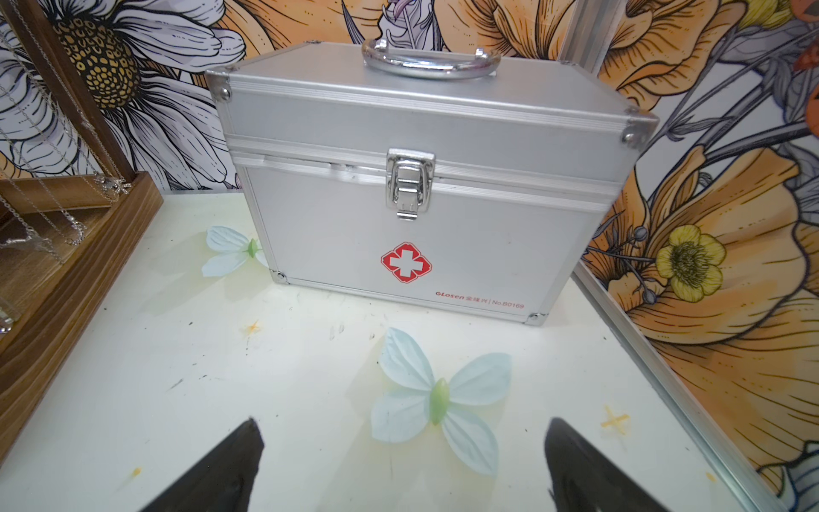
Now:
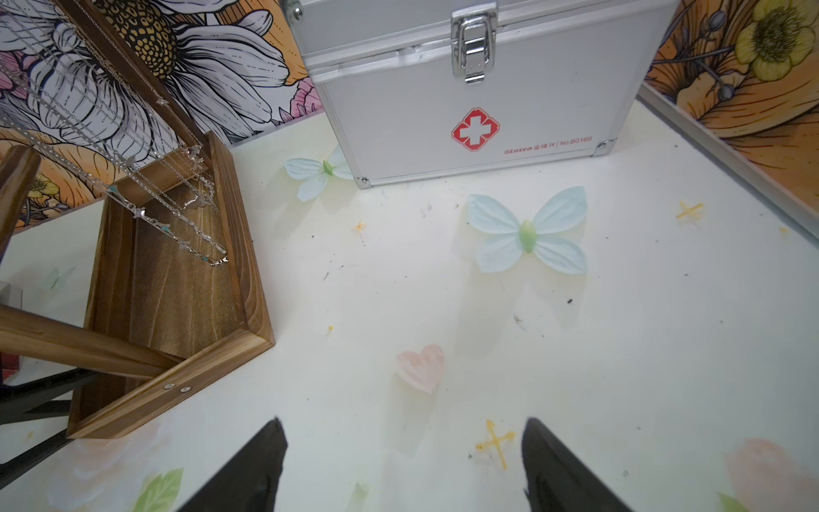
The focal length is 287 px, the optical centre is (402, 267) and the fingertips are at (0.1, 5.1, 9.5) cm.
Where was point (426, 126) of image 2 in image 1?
[354, 243]
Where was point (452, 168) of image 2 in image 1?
[379, 292]
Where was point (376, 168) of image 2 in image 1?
[296, 266]
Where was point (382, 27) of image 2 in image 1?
[319, 137]
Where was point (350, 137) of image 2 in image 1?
[269, 226]
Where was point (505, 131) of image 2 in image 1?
[437, 273]
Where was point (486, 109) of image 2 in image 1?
[419, 247]
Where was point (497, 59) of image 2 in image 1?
[431, 205]
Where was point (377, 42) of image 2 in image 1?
[308, 148]
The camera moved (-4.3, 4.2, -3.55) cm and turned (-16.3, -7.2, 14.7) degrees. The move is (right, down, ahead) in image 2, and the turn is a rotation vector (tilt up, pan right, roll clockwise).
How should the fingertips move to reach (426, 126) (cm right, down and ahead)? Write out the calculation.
Match in image 1: (354, 243)
Lens distortion: small
Without the rotation = (354, 243) rotated by (16.3, 7.2, -14.7) degrees = (373, 168)
Parallax in x = 373 - 426 = -53 px
Pixels from centre = 373 - 402 = -29 px
Depth = (focal length * move right - pixels from centre * move ahead) / parallax = (287 * (-4.3) - (-29) * (-3.55)) / (-53) = (-1234.1 - 102.95) / (-53) = -1337.05 / (-53) = 25.2 cm
Right of the camera ≈ 2.1 cm
Down from the camera ≈ -11.5 cm
From the fingertips = (right, down, depth) - fingertips = (2.1, -11.5, 25.2) - (0.1, 5.1, 9.5) = (2.0, -16.6, 15.7) cm
If I closed now, would that point be between the fingertips? no
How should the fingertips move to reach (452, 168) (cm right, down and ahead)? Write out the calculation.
Match in image 1: (379, 292)
Lens distortion: small, but non-square pixels can throw off triangulation
Depth ≈ 29.3 cm
Right of the camera ≈ 5.2 cm
Down from the camera ≈ -9.4 cm
From the fingertips = (right, down, depth) - fingertips = (5.2, -9.4, 29.3) - (0.1, 5.1, 9.5) = (5.1, -14.5, 19.8) cm
If I closed now, would that point be between the fingertips? no
